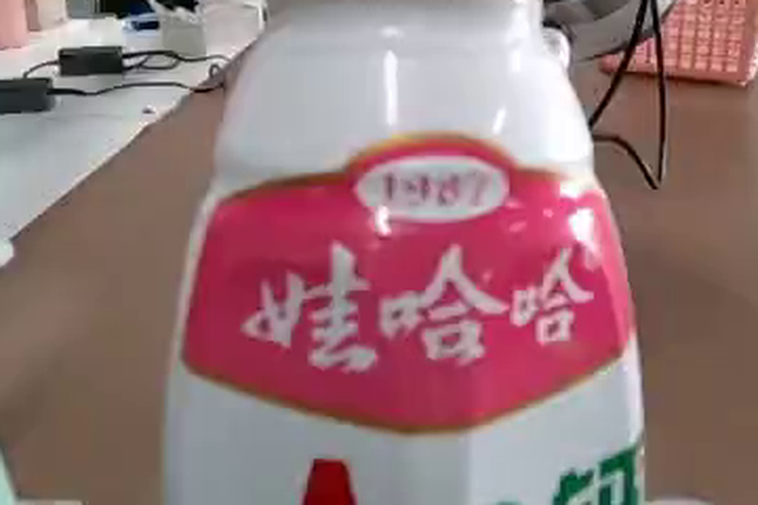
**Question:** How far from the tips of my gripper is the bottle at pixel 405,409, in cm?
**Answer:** 8.1 centimeters.

